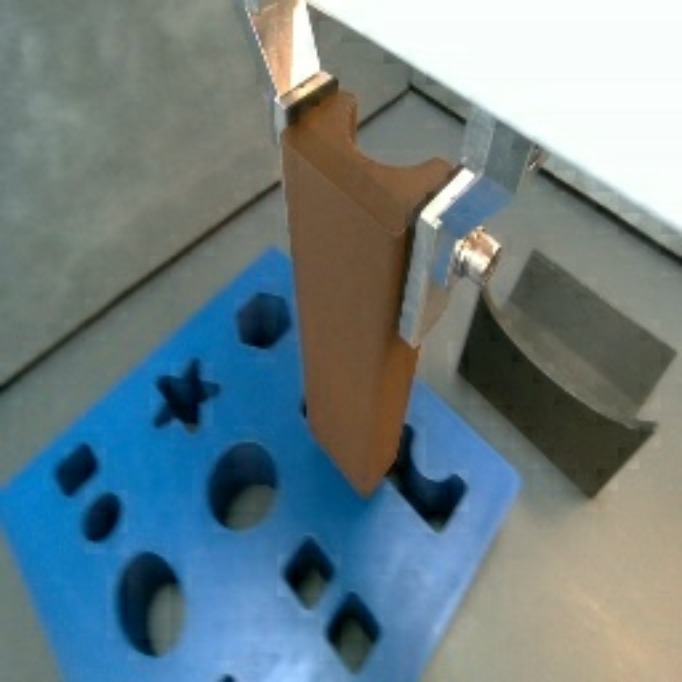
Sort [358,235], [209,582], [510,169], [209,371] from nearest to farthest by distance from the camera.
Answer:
[510,169]
[358,235]
[209,582]
[209,371]

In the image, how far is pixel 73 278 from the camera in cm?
36.0

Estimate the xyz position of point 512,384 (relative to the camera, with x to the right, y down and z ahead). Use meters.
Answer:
(0.132, 0.023, 0.305)

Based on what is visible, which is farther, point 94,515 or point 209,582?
point 94,515

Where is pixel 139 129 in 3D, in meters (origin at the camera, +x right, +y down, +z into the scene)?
(-0.178, -0.149, 0.383)

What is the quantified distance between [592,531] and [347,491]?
17.6cm

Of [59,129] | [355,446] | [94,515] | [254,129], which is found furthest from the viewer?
[254,129]

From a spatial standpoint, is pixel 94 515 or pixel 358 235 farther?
pixel 94 515

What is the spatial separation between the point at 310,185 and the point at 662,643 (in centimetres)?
29.6

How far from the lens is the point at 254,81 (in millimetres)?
435

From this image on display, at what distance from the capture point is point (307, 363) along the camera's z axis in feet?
0.649

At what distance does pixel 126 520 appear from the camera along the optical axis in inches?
9.49

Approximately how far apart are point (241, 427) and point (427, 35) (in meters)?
0.221

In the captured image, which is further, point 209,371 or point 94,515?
point 209,371

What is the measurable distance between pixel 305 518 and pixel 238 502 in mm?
74

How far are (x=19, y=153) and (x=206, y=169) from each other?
152mm

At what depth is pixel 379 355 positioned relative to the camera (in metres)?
0.148

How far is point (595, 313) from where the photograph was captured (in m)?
0.331

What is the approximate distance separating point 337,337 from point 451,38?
9.8 centimetres

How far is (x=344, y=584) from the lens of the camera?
22.4 cm

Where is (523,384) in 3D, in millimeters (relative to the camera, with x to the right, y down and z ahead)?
(136, 22, 296)

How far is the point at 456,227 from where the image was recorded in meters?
0.113

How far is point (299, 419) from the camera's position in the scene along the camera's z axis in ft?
0.889
